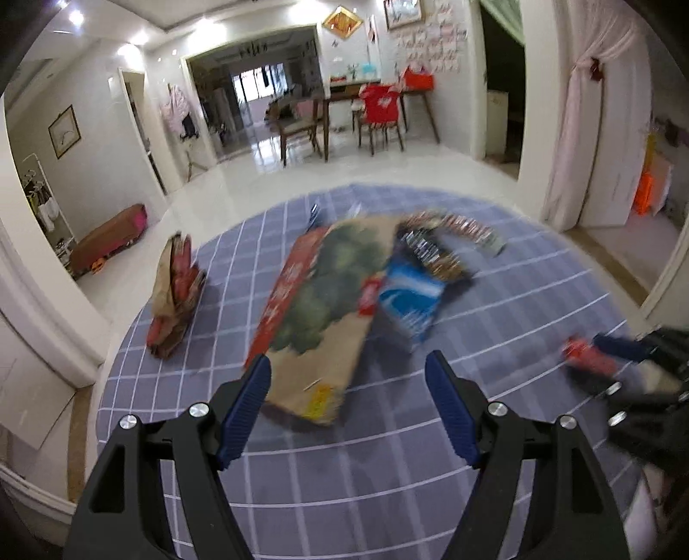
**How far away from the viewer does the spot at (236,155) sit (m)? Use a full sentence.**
From the viewpoint of this photo, the spot at (236,155) is 3.67 meters away.

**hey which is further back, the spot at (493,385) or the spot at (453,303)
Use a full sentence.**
Of the spot at (493,385) and the spot at (453,303), the one with the larger depth is the spot at (453,303).

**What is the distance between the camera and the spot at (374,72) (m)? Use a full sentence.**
The depth at the spot at (374,72) is 3.15 meters.

